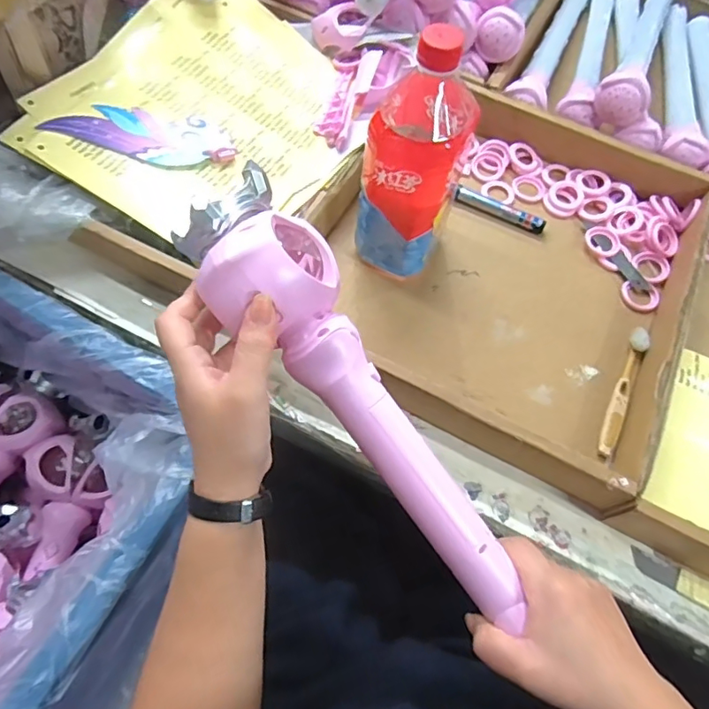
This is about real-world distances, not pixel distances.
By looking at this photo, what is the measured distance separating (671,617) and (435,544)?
8.64 inches

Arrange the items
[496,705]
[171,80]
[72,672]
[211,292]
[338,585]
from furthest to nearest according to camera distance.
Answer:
1. [171,80]
2. [338,585]
3. [496,705]
4. [72,672]
5. [211,292]

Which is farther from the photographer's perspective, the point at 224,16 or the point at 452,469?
the point at 224,16

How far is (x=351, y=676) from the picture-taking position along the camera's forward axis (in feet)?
1.441

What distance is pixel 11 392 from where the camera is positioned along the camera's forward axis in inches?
24.13

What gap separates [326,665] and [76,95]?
574mm

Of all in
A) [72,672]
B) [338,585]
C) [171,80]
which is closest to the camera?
[72,672]

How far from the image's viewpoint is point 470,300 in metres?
0.528

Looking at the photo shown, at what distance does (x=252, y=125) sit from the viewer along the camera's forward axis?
21.81 inches

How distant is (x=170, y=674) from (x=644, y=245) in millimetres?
572

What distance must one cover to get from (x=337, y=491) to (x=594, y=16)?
716 mm

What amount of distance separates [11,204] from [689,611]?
2.137 ft

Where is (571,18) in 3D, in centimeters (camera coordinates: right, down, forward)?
(29.2, -45.2, 71.5)

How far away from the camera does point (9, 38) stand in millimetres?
474

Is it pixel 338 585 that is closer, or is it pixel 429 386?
pixel 429 386

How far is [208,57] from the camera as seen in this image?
573 millimetres

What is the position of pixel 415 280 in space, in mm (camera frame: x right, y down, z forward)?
(61, -75, 538)

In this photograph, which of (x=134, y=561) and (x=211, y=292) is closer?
(x=211, y=292)

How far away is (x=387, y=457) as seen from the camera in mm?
346

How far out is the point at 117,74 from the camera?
533 millimetres

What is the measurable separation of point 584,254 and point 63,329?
514 mm

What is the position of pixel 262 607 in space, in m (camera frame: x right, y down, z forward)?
(-0.060, 0.164, 0.344)

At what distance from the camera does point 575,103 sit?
603 millimetres
